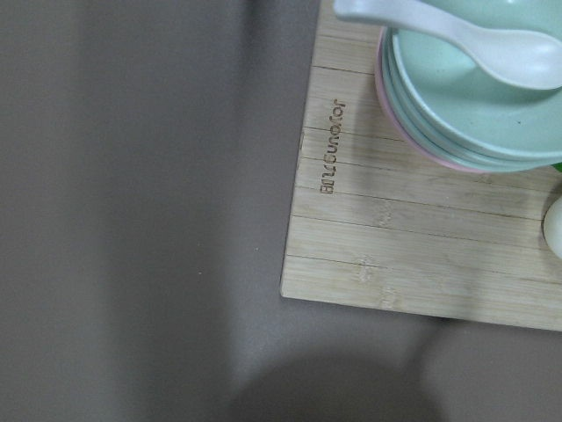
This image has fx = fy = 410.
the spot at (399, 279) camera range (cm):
31.7
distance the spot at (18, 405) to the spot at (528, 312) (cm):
42.3
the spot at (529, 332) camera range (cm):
34.0
